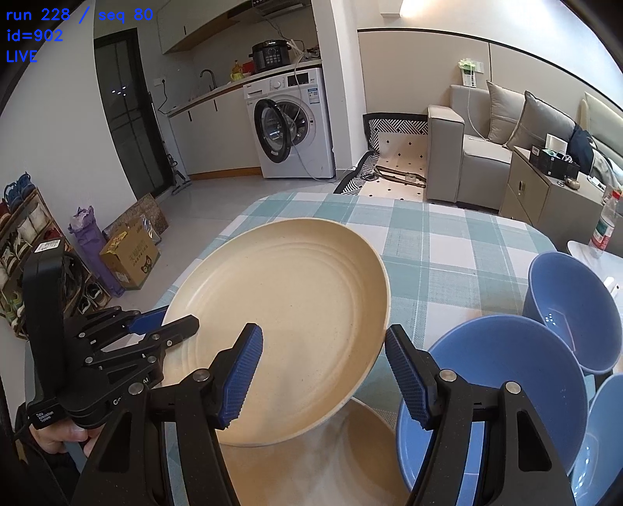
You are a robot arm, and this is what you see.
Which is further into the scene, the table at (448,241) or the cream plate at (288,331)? The table.
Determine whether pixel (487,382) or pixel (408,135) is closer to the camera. Pixel (487,382).
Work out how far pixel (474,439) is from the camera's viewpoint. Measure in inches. Around 5.6 in.
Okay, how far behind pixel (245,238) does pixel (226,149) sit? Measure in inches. Around 65.9 in.
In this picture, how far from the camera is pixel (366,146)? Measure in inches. Around 72.2 in.
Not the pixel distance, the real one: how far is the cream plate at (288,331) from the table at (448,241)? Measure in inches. Around 12.5 in.
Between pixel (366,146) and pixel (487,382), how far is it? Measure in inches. Around 80.3 in.
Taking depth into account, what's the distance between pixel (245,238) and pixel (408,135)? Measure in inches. Around 77.8 in.
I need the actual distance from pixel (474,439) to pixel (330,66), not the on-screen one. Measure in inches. Around 67.5 in.
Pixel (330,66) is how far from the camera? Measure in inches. Around 42.9 in.
